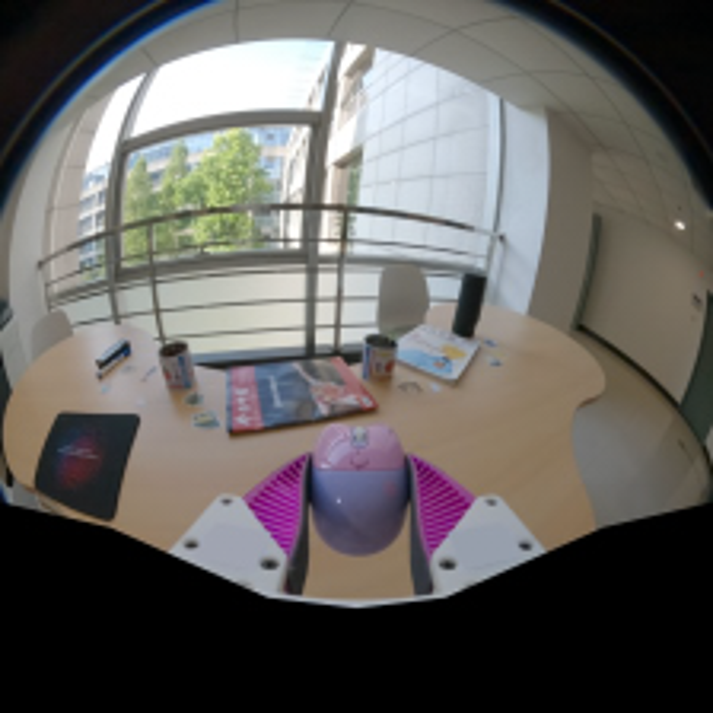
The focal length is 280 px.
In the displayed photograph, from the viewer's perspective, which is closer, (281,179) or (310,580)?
(310,580)

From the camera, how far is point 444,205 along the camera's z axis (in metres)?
2.40

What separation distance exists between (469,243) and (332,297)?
129.6 cm

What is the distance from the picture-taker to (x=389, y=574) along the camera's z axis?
246 mm

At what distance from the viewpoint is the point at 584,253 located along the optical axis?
5.965ft

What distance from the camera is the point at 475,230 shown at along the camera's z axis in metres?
2.00

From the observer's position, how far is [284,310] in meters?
1.89

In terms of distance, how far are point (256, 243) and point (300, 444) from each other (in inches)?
63.12

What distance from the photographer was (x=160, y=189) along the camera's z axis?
46.46 inches

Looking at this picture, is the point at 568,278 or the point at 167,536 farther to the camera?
the point at 568,278

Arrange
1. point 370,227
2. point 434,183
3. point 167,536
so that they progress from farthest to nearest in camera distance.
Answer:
point 434,183, point 370,227, point 167,536

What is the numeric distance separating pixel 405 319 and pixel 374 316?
0.53 metres

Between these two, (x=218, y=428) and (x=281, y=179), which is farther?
(x=281, y=179)

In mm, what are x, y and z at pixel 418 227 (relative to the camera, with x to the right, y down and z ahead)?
(468, -973, 1929)

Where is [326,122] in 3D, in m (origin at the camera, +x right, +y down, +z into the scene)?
(-0.201, -1.521, 1.320)

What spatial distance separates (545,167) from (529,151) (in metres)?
0.23

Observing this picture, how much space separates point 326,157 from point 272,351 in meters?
1.39

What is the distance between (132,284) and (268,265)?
1.05 metres

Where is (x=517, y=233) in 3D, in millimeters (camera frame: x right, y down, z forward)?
(1331, -1011, 1871)

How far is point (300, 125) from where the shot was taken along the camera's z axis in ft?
4.31

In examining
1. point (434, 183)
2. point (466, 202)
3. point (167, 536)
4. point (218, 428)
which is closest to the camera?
point (167, 536)

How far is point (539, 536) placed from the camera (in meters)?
0.27

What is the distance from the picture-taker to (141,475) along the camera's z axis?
11.78 inches
